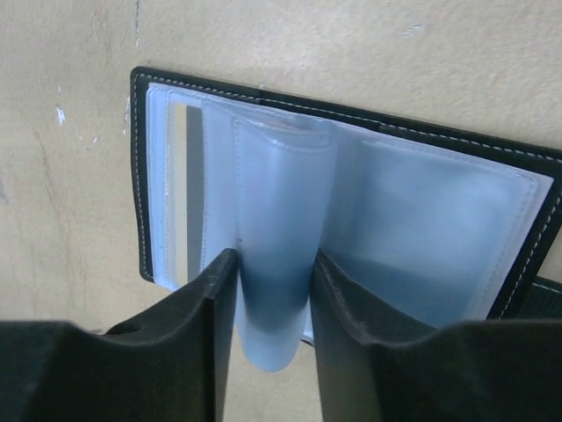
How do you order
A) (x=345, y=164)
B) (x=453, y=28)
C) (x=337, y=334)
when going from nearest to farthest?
(x=337, y=334) → (x=453, y=28) → (x=345, y=164)

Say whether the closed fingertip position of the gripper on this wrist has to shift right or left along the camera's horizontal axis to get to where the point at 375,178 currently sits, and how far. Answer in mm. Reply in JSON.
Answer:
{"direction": "right", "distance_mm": 35}

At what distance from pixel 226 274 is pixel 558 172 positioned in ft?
0.332

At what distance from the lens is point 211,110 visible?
0.143 m

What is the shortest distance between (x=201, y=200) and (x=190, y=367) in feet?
0.344

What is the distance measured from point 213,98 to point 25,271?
0.199m

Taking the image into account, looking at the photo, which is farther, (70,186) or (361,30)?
(70,186)

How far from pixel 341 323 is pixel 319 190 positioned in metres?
0.060

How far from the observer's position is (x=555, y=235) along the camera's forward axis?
116 mm

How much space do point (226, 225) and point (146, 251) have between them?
51 millimetres

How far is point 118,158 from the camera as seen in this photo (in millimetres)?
178

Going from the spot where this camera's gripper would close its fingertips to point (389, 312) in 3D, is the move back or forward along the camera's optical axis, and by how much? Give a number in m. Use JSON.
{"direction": "back", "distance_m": 0.065}

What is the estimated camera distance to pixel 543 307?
0.409 feet

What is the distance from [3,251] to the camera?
9.90 inches

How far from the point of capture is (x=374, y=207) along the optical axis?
5.26 inches

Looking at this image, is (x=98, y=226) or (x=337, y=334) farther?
(x=98, y=226)

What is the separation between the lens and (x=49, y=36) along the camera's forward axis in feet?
0.552

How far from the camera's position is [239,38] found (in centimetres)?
13.5

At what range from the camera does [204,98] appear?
0.470 ft

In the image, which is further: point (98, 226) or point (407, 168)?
point (98, 226)

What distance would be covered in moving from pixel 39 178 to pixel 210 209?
11.6cm

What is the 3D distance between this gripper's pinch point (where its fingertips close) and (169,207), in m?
0.053

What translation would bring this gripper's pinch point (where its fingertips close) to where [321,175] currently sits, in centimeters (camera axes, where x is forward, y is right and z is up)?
(-2.0, 1.7, 3.0)

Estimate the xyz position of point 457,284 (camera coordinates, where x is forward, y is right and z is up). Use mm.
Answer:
(131, 61, -25)

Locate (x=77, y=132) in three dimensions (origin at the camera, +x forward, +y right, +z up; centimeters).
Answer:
(18.3, -9.8, 3.8)

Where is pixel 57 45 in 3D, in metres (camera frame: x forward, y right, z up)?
(0.168, -0.099, 0.074)

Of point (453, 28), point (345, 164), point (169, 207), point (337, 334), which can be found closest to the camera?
point (337, 334)
